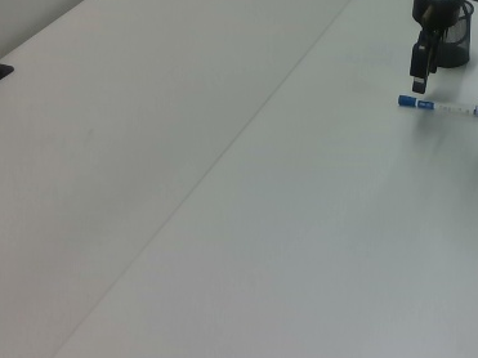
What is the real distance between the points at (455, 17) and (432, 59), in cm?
7.8
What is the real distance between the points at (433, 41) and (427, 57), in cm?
3.4
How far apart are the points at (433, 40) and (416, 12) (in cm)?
5.1
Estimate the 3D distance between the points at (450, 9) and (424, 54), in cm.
7.8
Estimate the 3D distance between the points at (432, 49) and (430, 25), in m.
0.049
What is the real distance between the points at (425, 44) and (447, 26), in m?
0.044
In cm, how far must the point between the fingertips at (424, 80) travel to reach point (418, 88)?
4.6
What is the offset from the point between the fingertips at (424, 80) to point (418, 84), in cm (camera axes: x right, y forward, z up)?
-1.5, -4.7, -1.1
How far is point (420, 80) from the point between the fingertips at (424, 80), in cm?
5.3
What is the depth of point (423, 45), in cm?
120.9
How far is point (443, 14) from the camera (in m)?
1.198
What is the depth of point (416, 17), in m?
1.220
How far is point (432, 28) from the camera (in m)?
1.215
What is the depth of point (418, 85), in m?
1.275
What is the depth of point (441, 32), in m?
1.264
